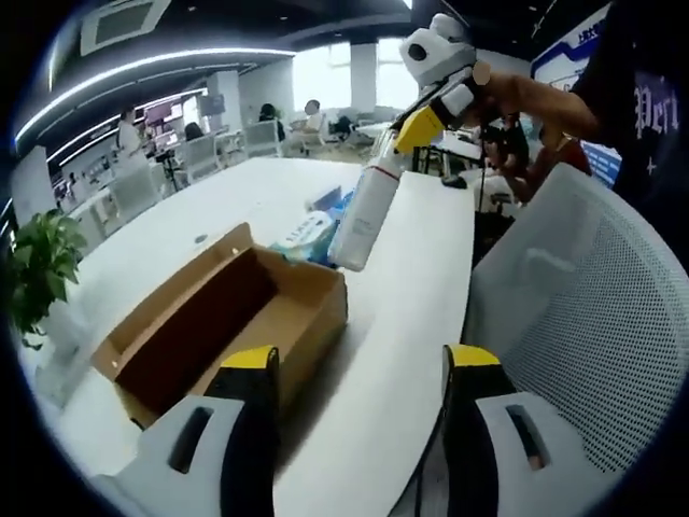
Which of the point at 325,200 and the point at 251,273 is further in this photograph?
the point at 325,200

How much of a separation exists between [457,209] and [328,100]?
5.381 metres

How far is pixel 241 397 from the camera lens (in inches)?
2.44

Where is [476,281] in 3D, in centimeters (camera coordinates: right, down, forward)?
(21.7, 5.7, 36.4)

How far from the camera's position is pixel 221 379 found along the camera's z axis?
2.79 inches

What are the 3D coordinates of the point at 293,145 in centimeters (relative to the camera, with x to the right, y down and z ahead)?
(-99.1, -166.7, 332.4)

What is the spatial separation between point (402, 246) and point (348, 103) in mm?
5344

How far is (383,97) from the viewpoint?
4.262 meters

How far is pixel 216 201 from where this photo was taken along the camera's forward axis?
673mm

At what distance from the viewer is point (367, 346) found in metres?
0.279

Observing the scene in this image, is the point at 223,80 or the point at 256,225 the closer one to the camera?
the point at 256,225

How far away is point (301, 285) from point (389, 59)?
5.560 m

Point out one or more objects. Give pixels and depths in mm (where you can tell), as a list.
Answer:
- white bottle [362,212]: 171 mm
- white table [398,323]: 308 mm
- brown shoe box [222,323]: 268 mm
- white mesh chair [581,323]

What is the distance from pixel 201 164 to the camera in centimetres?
213.4

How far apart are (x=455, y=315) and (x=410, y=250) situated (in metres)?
0.169

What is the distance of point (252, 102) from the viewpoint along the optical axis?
196.65 inches

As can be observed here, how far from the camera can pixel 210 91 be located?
13.699ft
